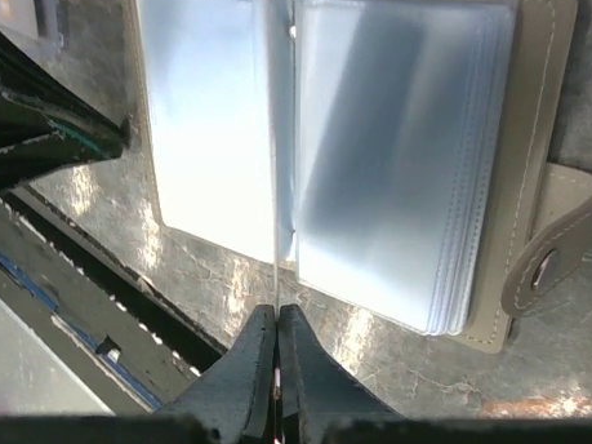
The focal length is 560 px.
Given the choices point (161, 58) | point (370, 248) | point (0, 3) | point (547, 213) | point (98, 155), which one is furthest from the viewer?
point (0, 3)

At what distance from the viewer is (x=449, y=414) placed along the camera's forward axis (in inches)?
7.76

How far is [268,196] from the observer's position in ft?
0.652

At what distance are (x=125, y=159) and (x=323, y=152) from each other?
0.432 feet

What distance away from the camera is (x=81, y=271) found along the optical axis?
349 mm

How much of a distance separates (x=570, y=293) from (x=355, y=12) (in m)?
0.097

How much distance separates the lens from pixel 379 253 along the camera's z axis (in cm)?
17.5

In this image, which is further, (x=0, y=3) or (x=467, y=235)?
(x=0, y=3)

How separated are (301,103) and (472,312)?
84 mm

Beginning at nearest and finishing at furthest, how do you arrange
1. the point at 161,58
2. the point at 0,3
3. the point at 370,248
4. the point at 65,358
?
the point at 370,248 < the point at 161,58 < the point at 0,3 < the point at 65,358

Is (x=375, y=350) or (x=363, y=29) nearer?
(x=363, y=29)

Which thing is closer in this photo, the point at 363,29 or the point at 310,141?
the point at 363,29

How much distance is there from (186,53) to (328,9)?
2.42 inches

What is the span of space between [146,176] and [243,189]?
0.256 ft

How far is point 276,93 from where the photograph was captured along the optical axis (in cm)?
18.0

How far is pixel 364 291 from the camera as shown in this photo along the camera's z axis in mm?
184

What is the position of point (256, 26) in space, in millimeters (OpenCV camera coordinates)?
(-12, -60, 175)

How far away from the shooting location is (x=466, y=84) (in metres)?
0.144

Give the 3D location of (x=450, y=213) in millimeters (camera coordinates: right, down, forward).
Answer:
(43, -2, 156)

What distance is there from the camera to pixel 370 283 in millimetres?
182

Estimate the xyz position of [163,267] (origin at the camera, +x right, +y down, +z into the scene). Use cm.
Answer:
(-6.9, 2.4, 28.5)

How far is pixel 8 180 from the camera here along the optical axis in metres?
0.232

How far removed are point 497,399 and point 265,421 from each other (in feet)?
0.432
